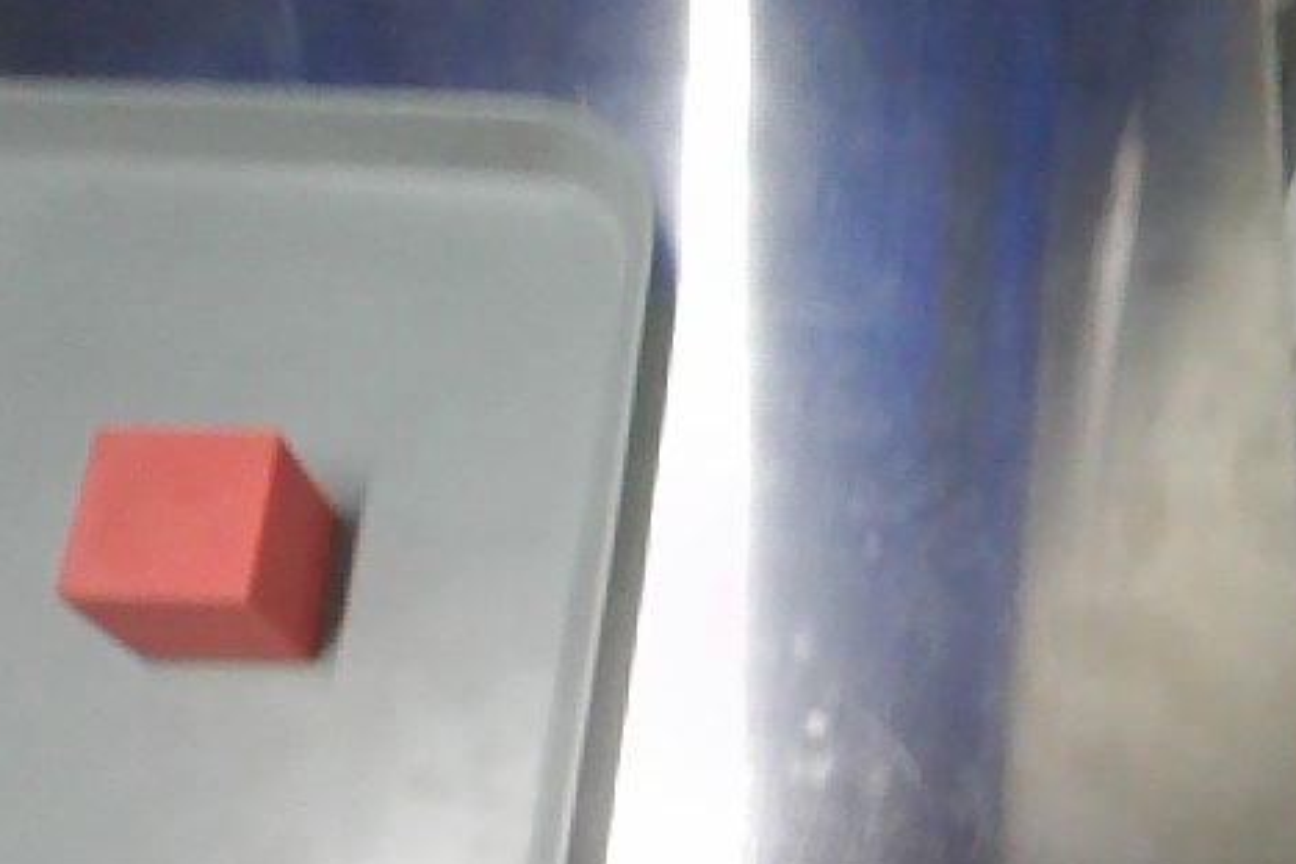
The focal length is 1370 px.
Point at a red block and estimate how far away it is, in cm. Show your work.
Location: (200, 541)
Edges: (68, 540), (331, 547)
Size in the image = sqrt((331 - 68)^2 + (547 - 540)^2) = 263 px
Actual size ≈ 4.8 cm
Depth = focal length * actual size / size in the image = 1370 * 4.8 / 263 = 25.0 cm
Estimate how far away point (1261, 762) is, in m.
0.260
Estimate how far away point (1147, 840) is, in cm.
25.6
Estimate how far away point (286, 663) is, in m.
0.277
